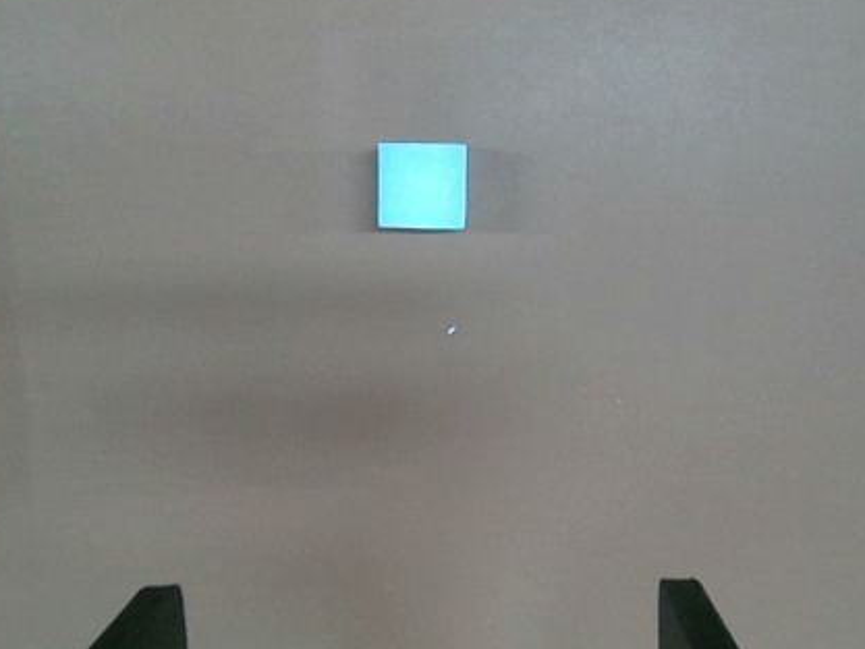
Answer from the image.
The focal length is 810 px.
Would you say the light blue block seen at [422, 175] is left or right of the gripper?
Left, no doubt.

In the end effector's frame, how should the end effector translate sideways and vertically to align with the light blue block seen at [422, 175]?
Shift 22 millimetres to the left and 102 millimetres up.

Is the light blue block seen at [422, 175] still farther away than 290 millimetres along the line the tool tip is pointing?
yes

